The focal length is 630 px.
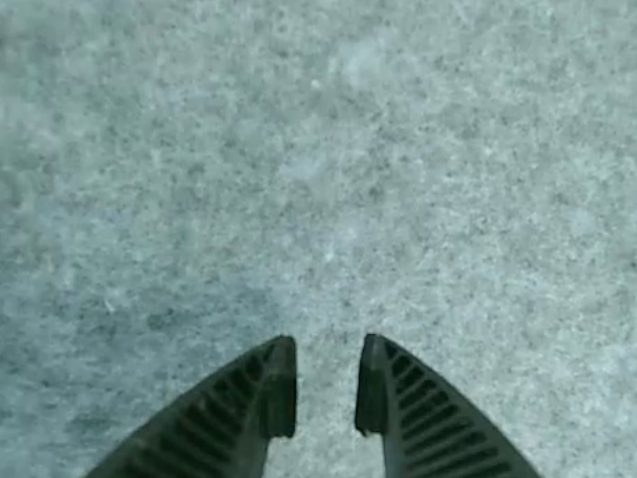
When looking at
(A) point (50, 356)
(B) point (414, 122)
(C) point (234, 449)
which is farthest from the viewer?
(B) point (414, 122)

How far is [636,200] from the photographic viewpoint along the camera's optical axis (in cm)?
19.1

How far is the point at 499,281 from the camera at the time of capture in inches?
6.88

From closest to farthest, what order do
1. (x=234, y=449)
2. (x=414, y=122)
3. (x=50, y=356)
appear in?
(x=234, y=449) → (x=50, y=356) → (x=414, y=122)

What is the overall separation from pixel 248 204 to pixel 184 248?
1.9 centimetres

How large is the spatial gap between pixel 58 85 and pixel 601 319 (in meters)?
0.16

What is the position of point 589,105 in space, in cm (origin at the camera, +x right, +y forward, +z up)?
(8.1, 19.0, 4.0)

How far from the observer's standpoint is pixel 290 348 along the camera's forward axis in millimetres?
125

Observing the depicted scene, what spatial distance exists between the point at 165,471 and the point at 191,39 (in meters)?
0.11

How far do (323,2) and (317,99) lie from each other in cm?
2.7

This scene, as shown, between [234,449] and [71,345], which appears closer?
[234,449]

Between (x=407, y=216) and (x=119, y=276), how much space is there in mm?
75

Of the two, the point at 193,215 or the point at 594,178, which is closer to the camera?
the point at 193,215

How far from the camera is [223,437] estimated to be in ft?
0.33

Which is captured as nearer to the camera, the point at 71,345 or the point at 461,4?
the point at 71,345

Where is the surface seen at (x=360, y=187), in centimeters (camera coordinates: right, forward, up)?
(1.1, 16.6, 1.4)

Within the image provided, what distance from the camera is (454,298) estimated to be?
0.17 meters

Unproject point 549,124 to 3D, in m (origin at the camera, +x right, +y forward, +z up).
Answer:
(0.068, 0.185, 0.034)

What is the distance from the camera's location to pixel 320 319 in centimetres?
15.9

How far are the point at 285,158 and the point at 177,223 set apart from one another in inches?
1.26

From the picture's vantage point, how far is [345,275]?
0.533 ft

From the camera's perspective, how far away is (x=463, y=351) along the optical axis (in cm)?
17.0

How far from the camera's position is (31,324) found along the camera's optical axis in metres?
0.14
